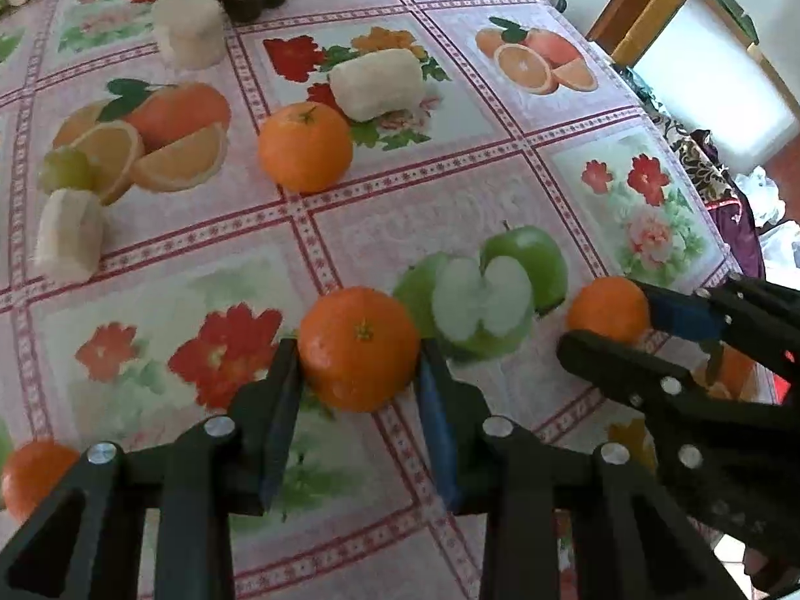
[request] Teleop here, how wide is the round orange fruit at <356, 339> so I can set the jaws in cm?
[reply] 3.4 cm
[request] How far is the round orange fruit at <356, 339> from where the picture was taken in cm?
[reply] 10.5 cm
